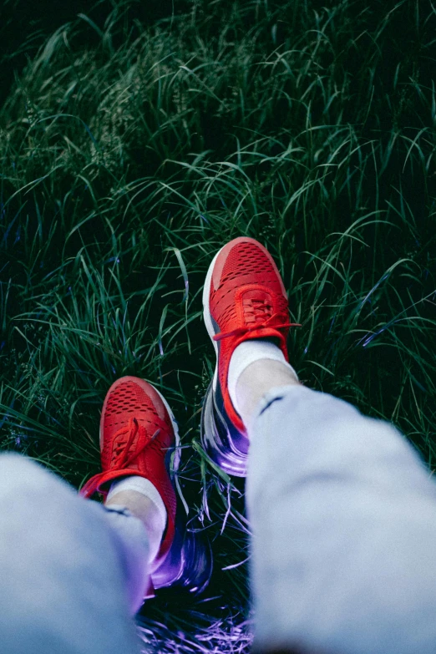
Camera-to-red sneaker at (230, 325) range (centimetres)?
60.3 cm.

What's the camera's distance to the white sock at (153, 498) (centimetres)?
56.0 cm.

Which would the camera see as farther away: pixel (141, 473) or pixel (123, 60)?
Pixel (123, 60).

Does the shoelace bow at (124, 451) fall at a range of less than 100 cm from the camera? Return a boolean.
True

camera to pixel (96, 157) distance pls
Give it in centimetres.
66.9 cm.

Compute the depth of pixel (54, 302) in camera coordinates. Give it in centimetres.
64.1 cm.

